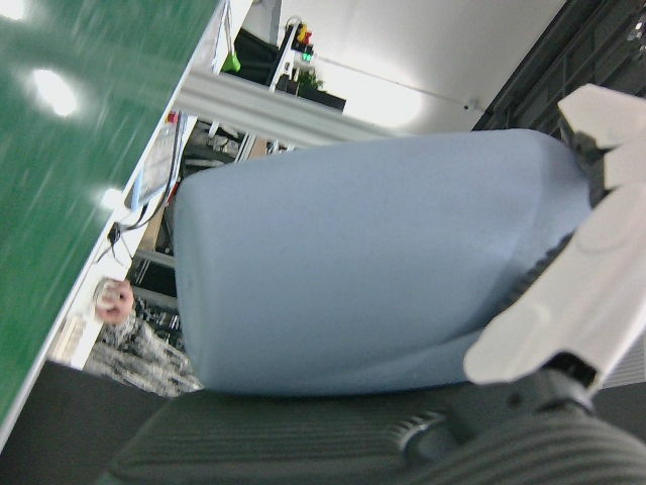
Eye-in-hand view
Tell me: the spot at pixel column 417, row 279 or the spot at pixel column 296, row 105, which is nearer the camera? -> the spot at pixel column 417, row 279
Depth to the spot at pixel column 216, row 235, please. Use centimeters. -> about 10.1cm
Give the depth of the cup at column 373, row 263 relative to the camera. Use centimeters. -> about 9.9cm
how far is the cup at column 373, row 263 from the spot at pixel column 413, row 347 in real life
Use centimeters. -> about 2.0cm
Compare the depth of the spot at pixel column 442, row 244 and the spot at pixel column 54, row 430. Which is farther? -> the spot at pixel column 54, row 430
